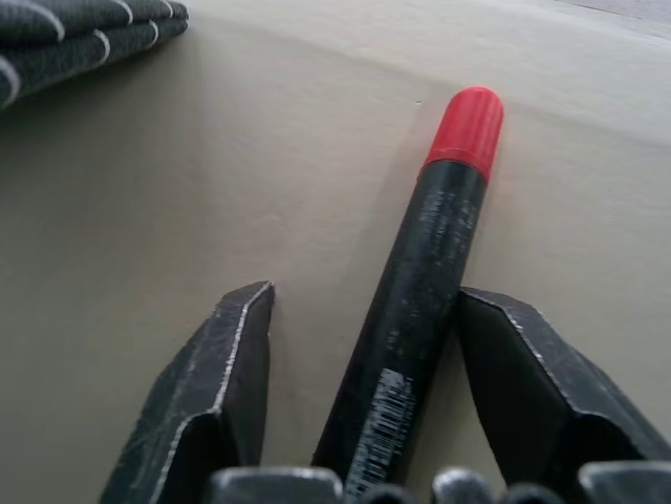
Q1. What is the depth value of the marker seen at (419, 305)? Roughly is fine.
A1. 8 cm

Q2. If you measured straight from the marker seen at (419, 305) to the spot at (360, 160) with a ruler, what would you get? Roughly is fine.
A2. 5 cm

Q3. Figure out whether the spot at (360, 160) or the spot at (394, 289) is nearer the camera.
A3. the spot at (394, 289)

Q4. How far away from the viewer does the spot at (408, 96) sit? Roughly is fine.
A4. 13 cm

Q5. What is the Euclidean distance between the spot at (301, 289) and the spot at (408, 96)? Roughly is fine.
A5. 7 cm

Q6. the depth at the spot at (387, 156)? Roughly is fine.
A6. 12 cm

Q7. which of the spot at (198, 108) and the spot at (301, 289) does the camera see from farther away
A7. the spot at (198, 108)

